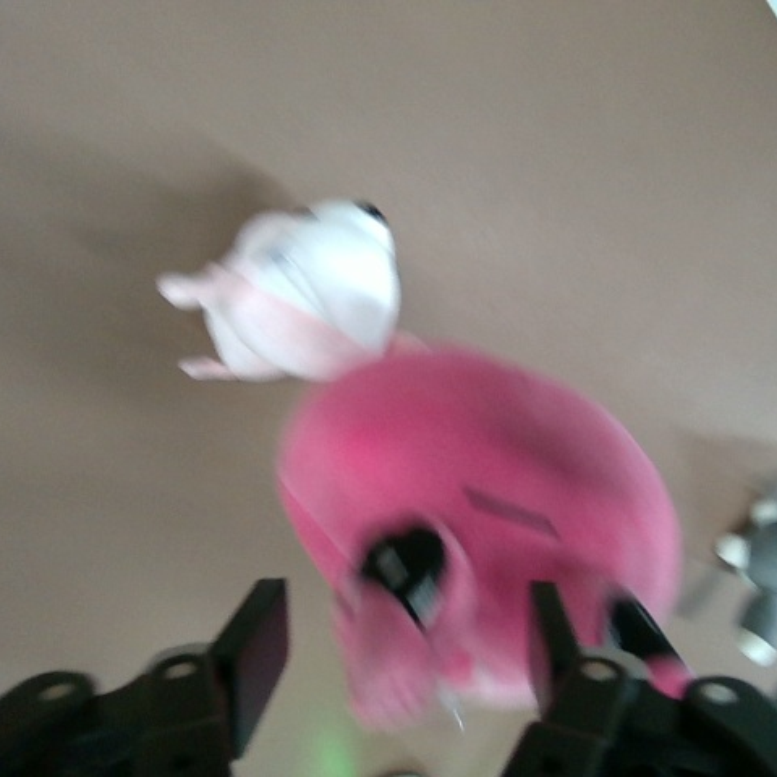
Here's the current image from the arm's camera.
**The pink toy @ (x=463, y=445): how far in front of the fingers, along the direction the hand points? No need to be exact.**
4 centimeters

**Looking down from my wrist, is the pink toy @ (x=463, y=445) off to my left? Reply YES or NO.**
NO

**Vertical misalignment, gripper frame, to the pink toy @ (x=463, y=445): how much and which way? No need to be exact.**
Up: 4 centimeters

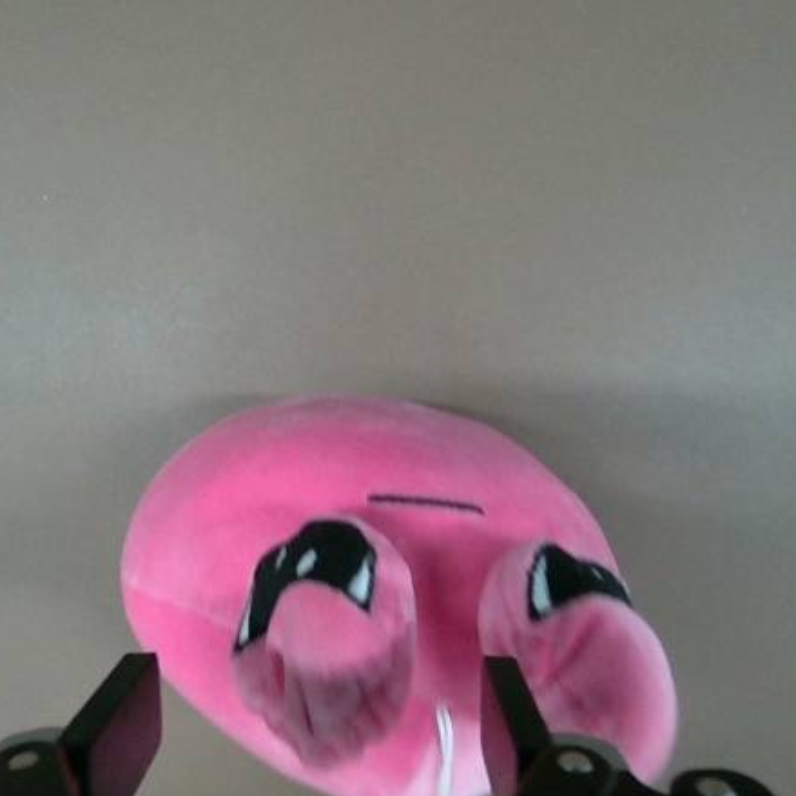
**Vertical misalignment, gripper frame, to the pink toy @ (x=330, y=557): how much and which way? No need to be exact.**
Up: 3 centimeters

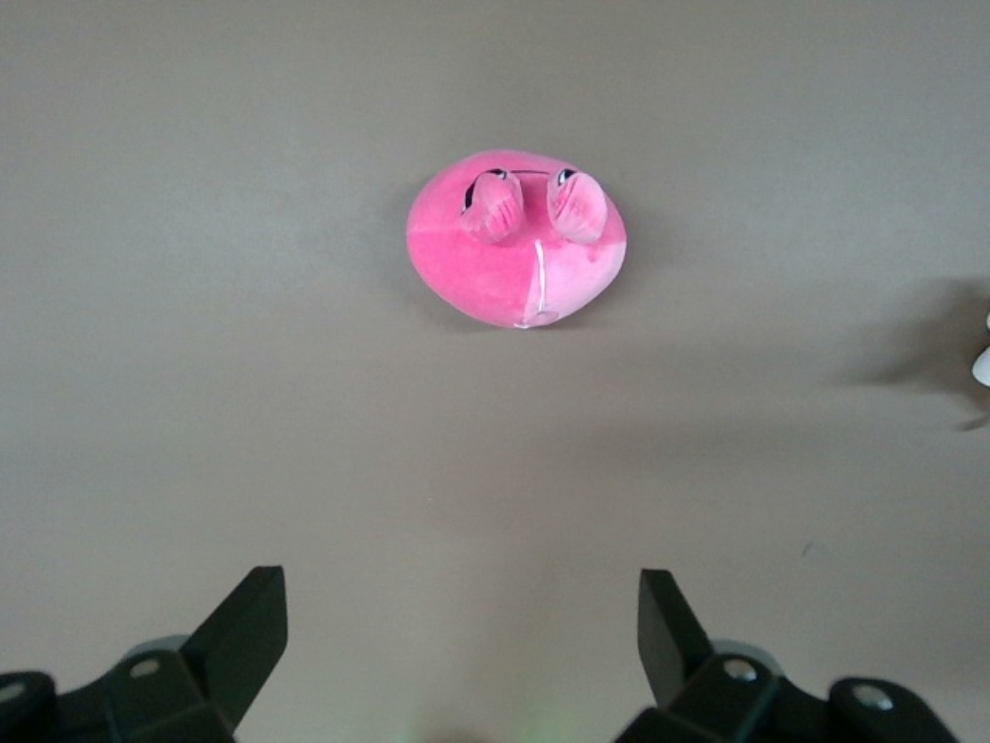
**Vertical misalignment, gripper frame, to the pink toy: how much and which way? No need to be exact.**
Up: 15 centimeters

